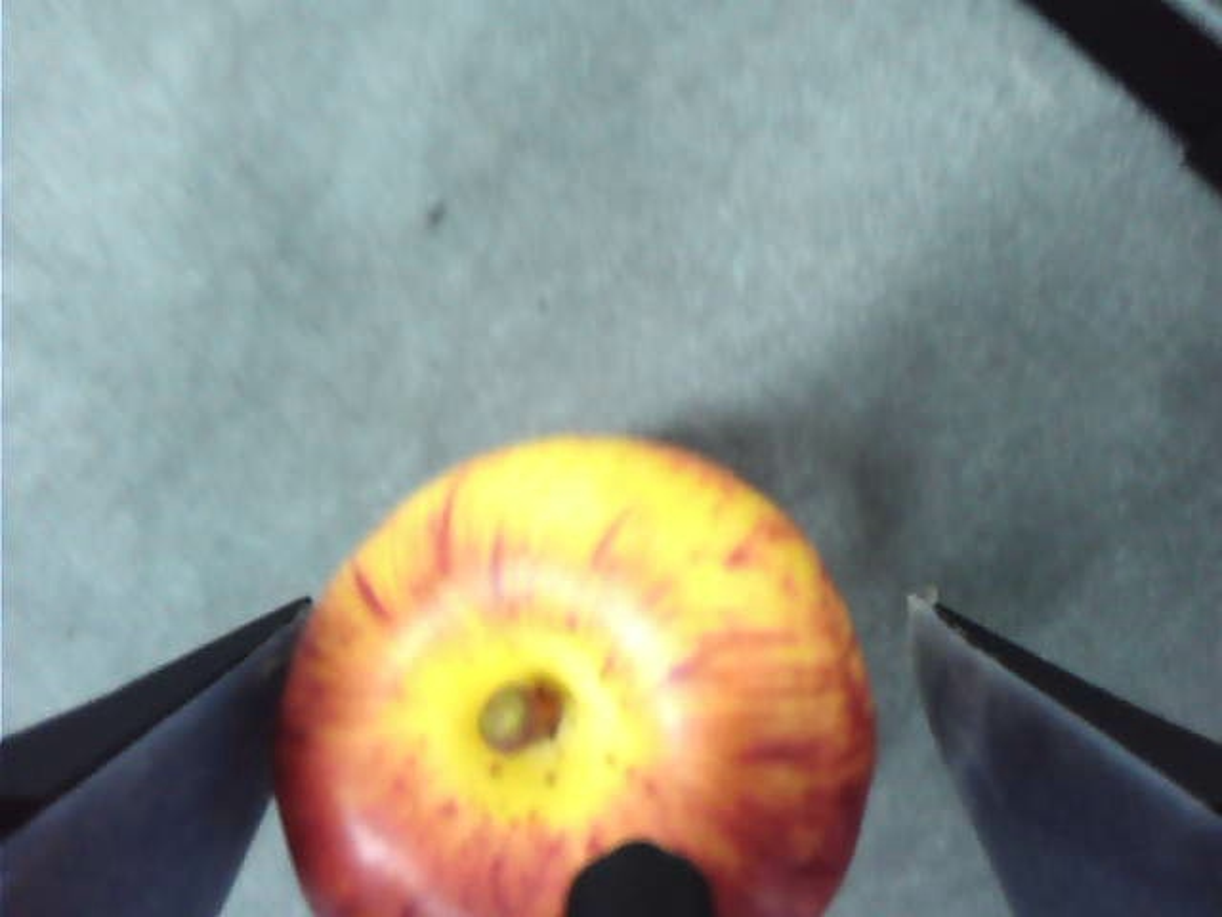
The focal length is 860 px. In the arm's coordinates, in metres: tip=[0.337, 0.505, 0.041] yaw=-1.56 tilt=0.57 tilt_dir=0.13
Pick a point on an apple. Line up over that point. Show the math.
Apple: pixel (575, 677)
Spot straight below the gripper: (625, 622)
Offset right in the image ≈ -0.002 m
Offset up in the image ≈ -0.005 m
Image right, in the arm's axes = (cos(yaw), sin(yaw)) = (cos(-1.56), sin(-1.56)) = (0.011, -1.000)
Image up, in the arm's axes = (-sin(yaw), cos(yaw)) = (1.000, 0.011)
Move = offset right × image right + offset up × image up = -0.002 × (0.011, -1.000) + (-0.005) × (1.000, 0.011) = (-0.005, 0.002) m
Target = tip + move = (0.337, 0.505) + (-0.005, 0.002) = (0.332, 0.507) m
Distance to move = √((-0.005)² + 0.002²) = 0.005 m
Lined up before the move (within 0.02 m)? 0.005 < 0.02, so yes
